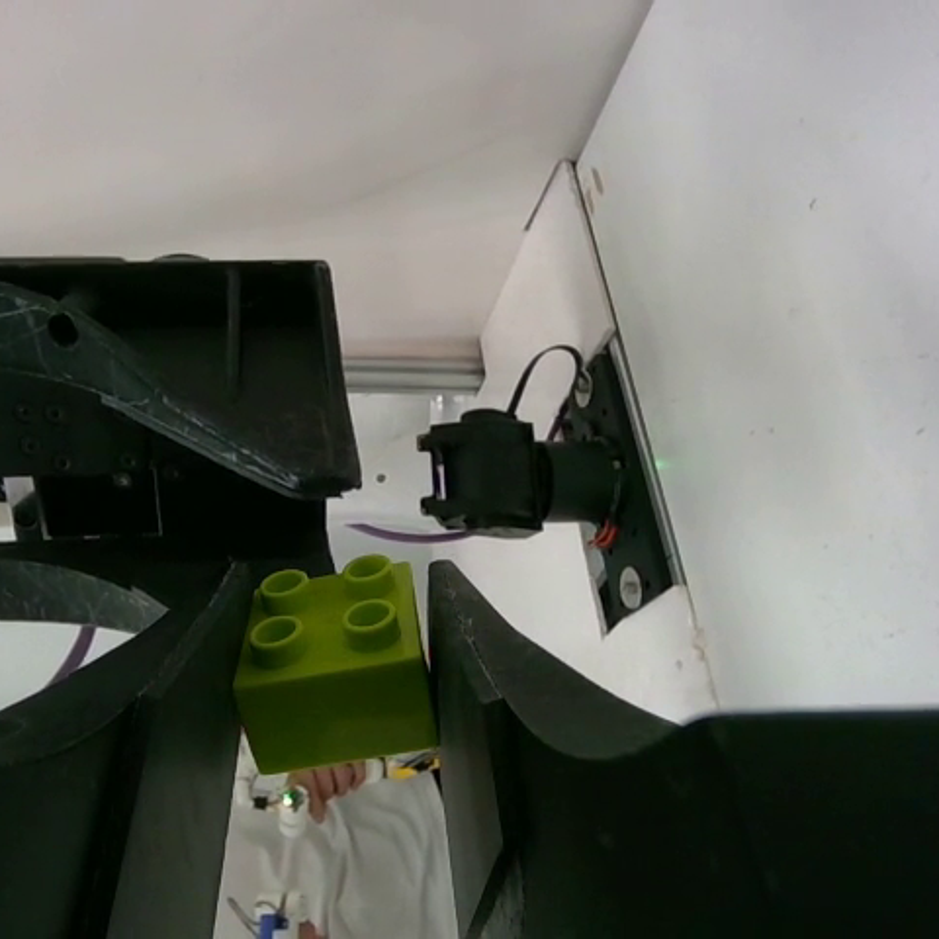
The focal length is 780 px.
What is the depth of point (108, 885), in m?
0.064
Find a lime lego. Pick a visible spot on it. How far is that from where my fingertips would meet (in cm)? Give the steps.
Where the fingertips would meet: at (342, 575), depth ≈ 14.9 cm
Lime lego: at (331, 666), depth ≈ 12.0 cm
Ahead = object depth - fingertip depth = 12.0 - 14.9 = -2.9 cm
Right of the fingertips ≈ -0.1 cm
Down from the fingertips ≈ 1.0 cm
Total distance = sqrt(ahead^2 + right^2 + down^2) = sqrt((-2.9)^2 + (-0.1)^2 + 1.0^2) = 3.1 cm
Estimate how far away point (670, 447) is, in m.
0.517
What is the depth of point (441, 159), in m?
0.668
